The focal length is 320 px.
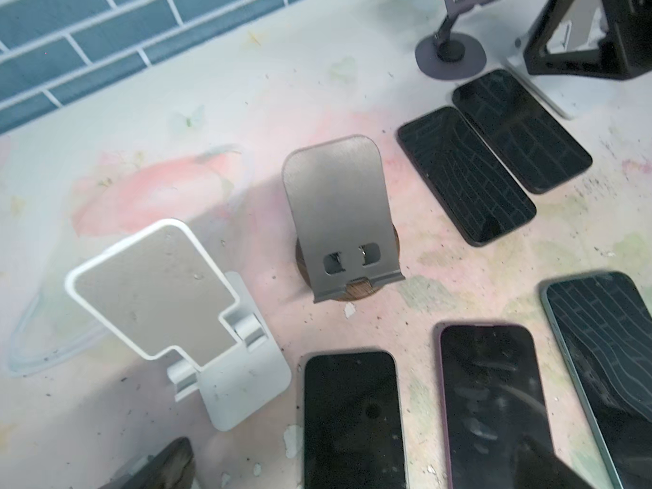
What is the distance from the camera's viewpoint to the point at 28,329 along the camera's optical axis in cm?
29.5

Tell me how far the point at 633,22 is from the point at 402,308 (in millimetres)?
200

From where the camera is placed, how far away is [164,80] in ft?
1.371

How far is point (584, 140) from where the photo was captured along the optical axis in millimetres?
309

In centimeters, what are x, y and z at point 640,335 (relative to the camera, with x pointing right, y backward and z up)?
(24.1, -22.3, -6.5)

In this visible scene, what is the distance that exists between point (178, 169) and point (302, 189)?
197 millimetres

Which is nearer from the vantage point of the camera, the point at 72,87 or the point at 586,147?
the point at 586,147

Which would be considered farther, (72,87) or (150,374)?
(72,87)

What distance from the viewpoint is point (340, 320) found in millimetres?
261

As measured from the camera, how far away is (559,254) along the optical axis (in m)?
0.262

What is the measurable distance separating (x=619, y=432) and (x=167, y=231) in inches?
12.32

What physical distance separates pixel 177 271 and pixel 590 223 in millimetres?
334

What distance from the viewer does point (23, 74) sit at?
41.2cm

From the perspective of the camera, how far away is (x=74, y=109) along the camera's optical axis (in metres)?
0.412

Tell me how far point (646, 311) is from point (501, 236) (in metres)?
0.119

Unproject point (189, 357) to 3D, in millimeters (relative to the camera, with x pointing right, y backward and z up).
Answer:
(-86, -211, -68)

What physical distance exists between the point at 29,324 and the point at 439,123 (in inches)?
16.50

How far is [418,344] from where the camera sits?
0.245 meters

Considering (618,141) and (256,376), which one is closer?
(256,376)

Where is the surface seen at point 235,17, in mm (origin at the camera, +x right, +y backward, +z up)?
(-124, -471, 295)

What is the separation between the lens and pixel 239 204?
1.062 feet

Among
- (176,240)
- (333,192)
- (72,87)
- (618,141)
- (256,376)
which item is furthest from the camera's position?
(72,87)

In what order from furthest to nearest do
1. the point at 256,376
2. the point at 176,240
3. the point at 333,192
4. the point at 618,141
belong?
1. the point at 618,141
2. the point at 256,376
3. the point at 333,192
4. the point at 176,240
